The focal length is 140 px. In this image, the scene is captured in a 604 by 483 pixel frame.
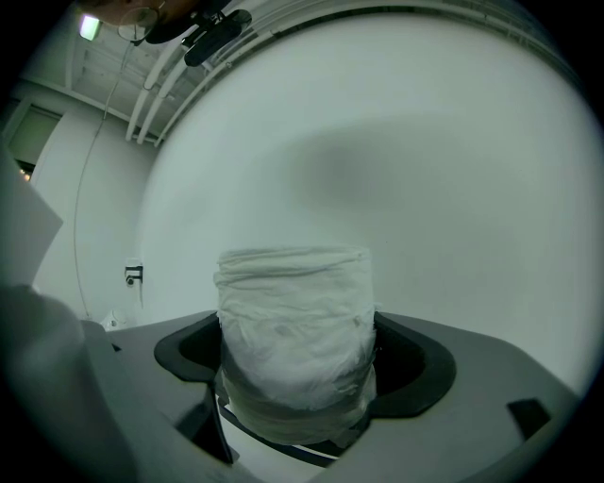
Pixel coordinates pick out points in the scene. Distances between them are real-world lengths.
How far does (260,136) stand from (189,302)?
0.392 m

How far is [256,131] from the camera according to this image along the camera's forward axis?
9.79 inches

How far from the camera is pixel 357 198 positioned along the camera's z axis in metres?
0.148

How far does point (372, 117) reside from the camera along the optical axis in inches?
5.89

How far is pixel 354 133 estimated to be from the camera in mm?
158

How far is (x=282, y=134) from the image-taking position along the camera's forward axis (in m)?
0.213

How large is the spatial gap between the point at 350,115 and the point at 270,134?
0.477 feet

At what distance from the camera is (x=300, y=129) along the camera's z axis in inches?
7.79

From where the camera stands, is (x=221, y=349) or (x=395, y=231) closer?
(x=221, y=349)

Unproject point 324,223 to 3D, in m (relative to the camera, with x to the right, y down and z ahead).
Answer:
(0.027, -0.022, 0.161)

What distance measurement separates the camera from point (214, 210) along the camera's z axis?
10.25 inches

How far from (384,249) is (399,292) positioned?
0.045m

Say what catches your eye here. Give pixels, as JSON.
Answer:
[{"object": "roll", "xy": [295, 330]}]

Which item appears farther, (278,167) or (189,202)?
(189,202)

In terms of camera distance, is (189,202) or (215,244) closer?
(215,244)

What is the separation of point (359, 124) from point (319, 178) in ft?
0.330

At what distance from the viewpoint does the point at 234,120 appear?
30.9 cm

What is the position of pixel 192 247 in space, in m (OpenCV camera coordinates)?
(-0.250, 0.013, 0.282)
